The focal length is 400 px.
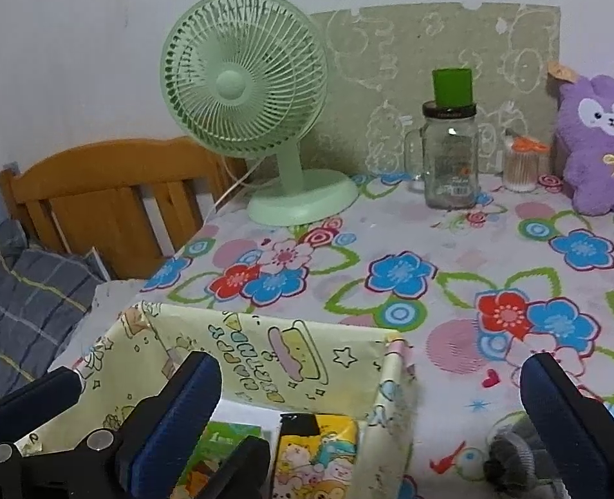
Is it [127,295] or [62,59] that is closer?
[127,295]

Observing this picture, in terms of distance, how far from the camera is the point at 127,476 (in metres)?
0.067

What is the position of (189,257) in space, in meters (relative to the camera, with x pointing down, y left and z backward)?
(0.012, 0.164, -0.536)

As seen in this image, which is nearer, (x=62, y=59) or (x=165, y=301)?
(x=165, y=301)

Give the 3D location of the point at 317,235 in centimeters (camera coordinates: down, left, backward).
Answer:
(-1.8, -1.4, -52.0)

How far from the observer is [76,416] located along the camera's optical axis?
20.9cm

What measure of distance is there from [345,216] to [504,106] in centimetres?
31.2

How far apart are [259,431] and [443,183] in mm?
386

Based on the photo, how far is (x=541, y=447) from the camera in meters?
0.176

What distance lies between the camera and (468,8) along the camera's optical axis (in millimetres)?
483

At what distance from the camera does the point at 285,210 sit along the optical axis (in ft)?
1.864

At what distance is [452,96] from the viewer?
0.445m

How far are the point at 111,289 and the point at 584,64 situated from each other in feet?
3.036

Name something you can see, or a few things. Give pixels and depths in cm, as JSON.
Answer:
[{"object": "purple plush rabbit", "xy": [604, 148], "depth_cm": 40.6}]

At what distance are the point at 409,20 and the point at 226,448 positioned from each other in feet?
1.966

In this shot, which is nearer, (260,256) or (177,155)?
(260,256)

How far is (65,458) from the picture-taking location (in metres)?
0.067

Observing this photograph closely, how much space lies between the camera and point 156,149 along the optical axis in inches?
29.85
